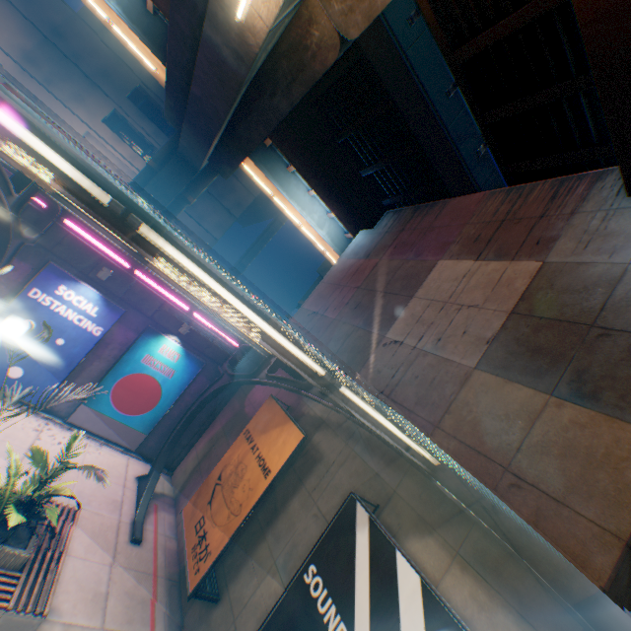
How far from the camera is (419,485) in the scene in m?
6.00

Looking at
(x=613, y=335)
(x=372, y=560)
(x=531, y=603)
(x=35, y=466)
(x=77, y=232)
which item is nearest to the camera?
(x=531, y=603)

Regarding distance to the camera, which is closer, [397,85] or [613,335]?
[613,335]

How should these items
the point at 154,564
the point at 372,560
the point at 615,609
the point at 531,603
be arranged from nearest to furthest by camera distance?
the point at 615,609
the point at 531,603
the point at 372,560
the point at 154,564

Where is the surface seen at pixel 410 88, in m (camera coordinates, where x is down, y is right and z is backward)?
(-7.51, 3.15, -10.43)

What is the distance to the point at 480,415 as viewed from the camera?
6031mm

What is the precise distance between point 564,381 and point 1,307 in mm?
14995

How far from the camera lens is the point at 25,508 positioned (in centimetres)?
598

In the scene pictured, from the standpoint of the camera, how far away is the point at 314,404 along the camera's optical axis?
31.7 feet

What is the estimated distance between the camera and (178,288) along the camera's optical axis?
27.9 ft

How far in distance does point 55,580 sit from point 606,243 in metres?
12.9

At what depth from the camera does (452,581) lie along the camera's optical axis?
4785 mm

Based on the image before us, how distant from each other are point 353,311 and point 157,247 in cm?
939

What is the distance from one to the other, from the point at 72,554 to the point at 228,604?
3.92 metres

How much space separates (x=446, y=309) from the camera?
8367 millimetres

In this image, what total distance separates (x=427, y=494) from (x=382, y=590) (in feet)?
5.85

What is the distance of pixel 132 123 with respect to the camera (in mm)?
27391

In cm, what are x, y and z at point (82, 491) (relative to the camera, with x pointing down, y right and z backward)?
(521, -691, -934)

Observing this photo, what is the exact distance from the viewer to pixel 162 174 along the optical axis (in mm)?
19047

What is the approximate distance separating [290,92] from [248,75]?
139 centimetres

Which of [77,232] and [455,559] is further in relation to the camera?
[77,232]

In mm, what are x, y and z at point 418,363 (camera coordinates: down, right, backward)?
(1192, 2569, -7867)

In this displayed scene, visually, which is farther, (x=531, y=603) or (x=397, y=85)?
(x=397, y=85)
